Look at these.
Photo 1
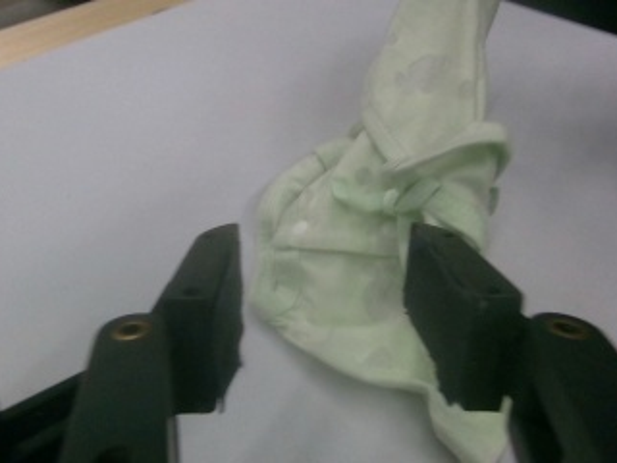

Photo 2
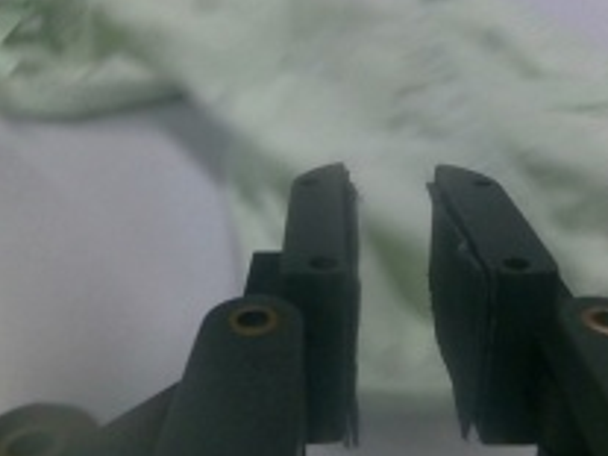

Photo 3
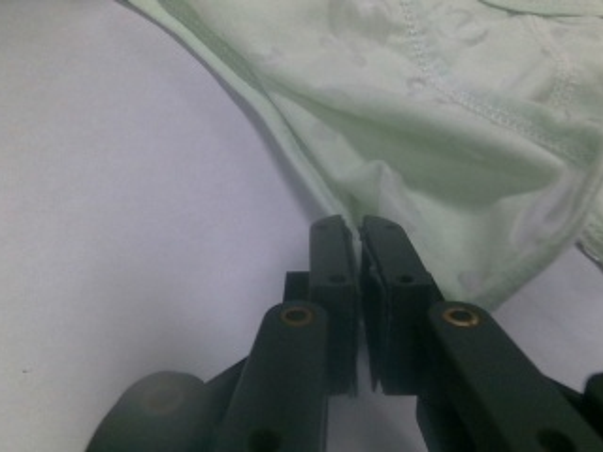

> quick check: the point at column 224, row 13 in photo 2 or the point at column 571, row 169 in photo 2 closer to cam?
The closer one is the point at column 571, row 169 in photo 2.
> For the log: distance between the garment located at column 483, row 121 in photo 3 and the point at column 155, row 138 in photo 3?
~3.8 in
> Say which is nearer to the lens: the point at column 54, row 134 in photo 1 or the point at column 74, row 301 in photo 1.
It's the point at column 74, row 301 in photo 1.
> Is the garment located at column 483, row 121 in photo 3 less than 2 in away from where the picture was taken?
No.
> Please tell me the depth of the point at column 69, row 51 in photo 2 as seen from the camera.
Its depth is about 8.0 in.
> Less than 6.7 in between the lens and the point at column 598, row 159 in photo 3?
Yes.
